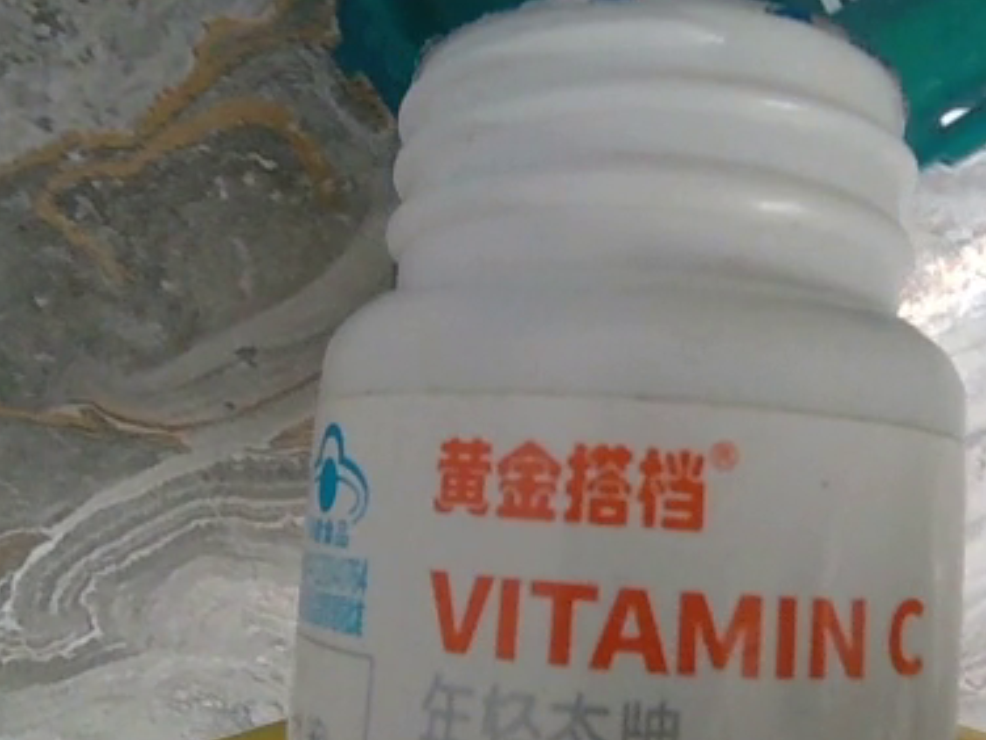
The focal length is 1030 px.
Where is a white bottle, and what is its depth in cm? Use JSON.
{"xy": [622, 733], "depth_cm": 5.6}
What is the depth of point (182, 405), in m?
0.12
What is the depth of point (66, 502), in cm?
12.1
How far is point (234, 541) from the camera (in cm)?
12.5
